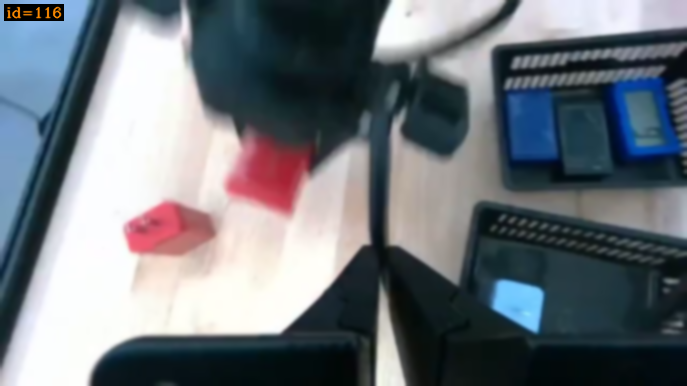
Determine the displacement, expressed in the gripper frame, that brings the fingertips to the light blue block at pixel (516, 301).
About 9.5 cm to the right, 8.0 cm down and 8.4 cm forward.

